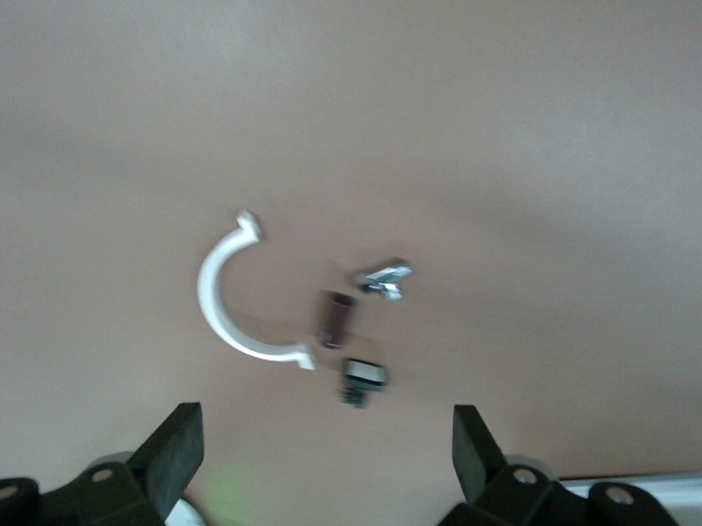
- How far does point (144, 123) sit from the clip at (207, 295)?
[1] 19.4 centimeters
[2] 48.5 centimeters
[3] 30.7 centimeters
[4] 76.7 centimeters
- [1] 19.4 centimeters
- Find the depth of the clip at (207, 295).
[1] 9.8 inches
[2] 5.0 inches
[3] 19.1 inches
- [3] 19.1 inches
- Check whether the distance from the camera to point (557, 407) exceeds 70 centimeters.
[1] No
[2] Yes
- [1] No
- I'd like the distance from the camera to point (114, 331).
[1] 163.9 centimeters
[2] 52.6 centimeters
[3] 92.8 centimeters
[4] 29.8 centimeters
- [2] 52.6 centimeters
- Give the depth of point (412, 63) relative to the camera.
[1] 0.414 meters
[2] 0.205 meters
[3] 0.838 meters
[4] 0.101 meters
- [1] 0.414 meters
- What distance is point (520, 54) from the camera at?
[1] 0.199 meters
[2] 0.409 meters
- [2] 0.409 meters
